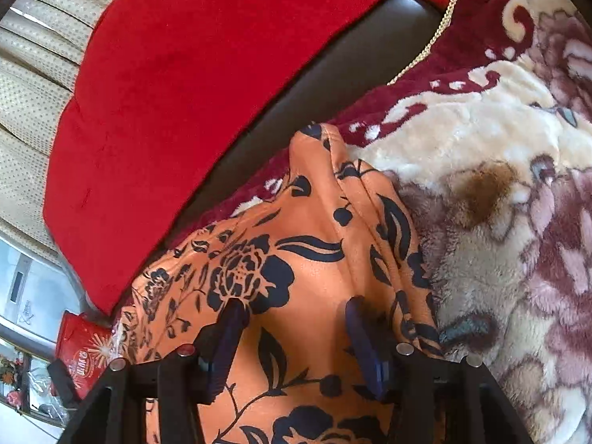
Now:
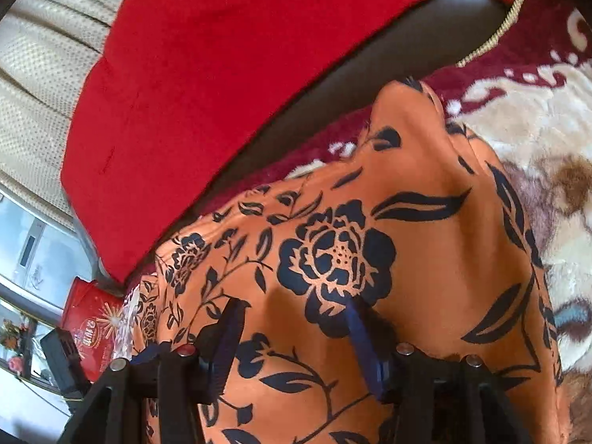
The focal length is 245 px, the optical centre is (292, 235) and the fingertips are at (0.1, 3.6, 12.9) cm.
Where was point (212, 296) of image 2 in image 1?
[171, 320]
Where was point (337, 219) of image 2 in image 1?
[247, 247]
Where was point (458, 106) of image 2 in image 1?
[377, 130]
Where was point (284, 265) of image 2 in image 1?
[211, 289]
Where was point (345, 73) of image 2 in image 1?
[285, 105]
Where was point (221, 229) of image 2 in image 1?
[180, 264]
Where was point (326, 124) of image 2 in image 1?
[265, 161]
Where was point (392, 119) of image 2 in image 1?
[299, 166]
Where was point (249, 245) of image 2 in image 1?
[195, 277]
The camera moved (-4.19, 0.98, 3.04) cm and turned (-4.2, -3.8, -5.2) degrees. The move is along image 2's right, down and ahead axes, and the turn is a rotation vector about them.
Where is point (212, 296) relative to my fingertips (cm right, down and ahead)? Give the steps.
Same point in image 1: (171, 320)
Lens distortion: too large to triangulate
Estimated depth ≈ 17.8 cm
Right of the camera ≈ -6.2 cm
Down from the camera ≈ 4.7 cm
From the fingertips = (right, down, depth) - fingertips = (-6.2, 4.7, 17.8) - (0.1, 3.6, 12.9) = (-6.3, 1.1, 4.9) cm
Is that point where the fingertips would close? no
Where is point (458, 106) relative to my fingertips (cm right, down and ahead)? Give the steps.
Same point in image 1: (377, 130)
Lens distortion: too large to triangulate
Estimated depth ≈ 15.1 cm
Right of the camera ≈ 14.1 cm
Down from the camera ≈ -11.0 cm
From the fingertips = (right, down, depth) - fingertips = (14.1, -11.0, 15.1) - (0.1, 3.6, 12.9) = (14.0, -14.6, 2.2) cm
Is that point where the fingertips would close? no
